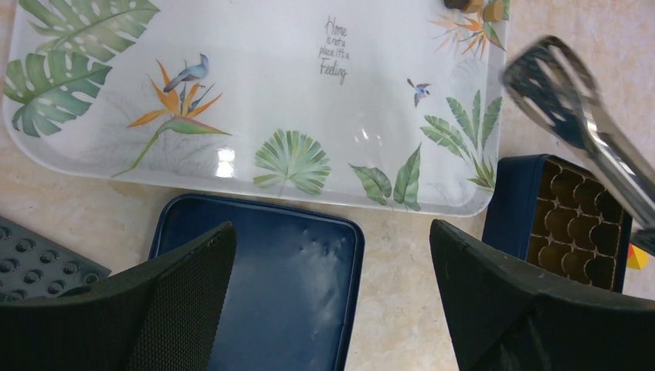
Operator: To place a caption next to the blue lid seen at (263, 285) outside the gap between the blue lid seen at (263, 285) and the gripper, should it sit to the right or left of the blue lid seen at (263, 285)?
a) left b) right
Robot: a
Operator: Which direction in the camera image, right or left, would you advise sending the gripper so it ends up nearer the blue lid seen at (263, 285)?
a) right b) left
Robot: b
